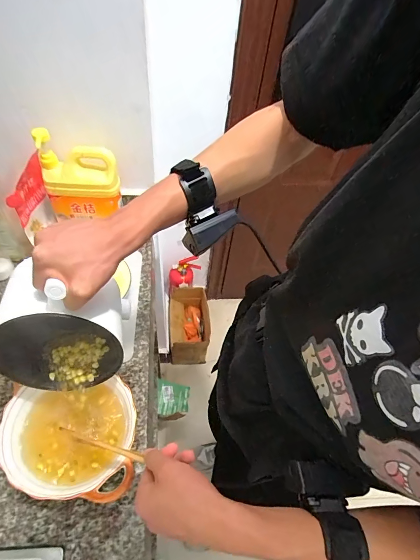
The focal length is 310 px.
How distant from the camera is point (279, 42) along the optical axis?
95.3 centimetres

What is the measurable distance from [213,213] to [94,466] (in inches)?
15.54

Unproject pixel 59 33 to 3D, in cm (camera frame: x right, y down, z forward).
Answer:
(-30.6, -48.0, 69.4)

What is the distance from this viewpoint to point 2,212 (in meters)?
0.615

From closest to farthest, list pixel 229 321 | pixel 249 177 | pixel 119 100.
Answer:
1. pixel 249 177
2. pixel 119 100
3. pixel 229 321

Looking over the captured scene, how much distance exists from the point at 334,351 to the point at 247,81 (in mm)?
937

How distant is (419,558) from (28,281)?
48.9 centimetres

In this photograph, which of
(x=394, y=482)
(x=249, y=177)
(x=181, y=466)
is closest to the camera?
(x=394, y=482)

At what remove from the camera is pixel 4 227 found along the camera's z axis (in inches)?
25.29

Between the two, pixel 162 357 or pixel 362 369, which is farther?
pixel 162 357

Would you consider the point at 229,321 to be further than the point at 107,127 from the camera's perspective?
Yes

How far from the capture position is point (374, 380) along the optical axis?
24.1cm

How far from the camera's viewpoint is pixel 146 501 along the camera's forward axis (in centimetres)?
27.3

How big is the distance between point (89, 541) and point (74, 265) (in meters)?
0.404

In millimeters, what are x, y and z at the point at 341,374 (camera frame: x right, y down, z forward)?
(115, 87, 275)

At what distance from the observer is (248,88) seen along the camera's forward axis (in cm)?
101.0

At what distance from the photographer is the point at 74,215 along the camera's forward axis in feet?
2.220

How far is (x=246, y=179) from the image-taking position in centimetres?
38.8

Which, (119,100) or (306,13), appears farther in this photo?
(306,13)

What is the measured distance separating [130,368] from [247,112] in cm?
87.2

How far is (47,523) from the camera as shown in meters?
0.399

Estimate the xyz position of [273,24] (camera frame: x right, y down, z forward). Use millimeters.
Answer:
(152, -623, 915)

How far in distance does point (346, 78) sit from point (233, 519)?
41.5 centimetres
